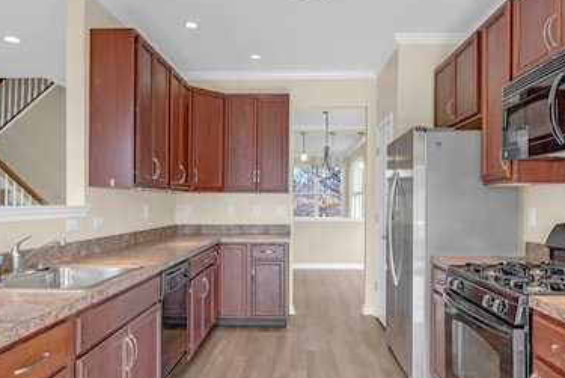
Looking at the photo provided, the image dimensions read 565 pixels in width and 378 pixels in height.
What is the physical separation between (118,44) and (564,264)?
9.52ft

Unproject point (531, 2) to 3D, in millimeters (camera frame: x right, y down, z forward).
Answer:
(1249, -936, 2137)

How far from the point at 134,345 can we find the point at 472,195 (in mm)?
2143

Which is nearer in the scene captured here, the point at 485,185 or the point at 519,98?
the point at 519,98

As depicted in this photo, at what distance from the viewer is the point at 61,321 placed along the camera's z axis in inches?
59.8

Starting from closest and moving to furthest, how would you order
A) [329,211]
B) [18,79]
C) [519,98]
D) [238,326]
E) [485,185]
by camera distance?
[519,98] < [485,185] < [238,326] < [18,79] < [329,211]

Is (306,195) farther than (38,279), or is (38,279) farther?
(306,195)

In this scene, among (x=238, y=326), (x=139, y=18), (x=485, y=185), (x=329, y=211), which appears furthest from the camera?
(x=329, y=211)

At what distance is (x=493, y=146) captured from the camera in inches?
98.5

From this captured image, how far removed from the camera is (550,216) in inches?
96.1

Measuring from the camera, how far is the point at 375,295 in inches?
173

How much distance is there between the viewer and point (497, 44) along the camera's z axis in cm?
248

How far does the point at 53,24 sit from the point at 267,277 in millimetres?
2895

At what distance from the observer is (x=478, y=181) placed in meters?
2.71

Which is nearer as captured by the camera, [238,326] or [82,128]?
[82,128]

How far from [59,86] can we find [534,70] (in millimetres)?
6094

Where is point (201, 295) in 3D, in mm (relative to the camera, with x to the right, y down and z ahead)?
(-638, 847, 3442)

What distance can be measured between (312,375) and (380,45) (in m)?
2.84

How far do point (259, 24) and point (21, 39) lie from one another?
239 cm

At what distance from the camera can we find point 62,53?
4.62 m

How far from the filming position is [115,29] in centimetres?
283

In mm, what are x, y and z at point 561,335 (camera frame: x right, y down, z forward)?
(938, 491, 1420)

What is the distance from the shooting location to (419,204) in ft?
8.92
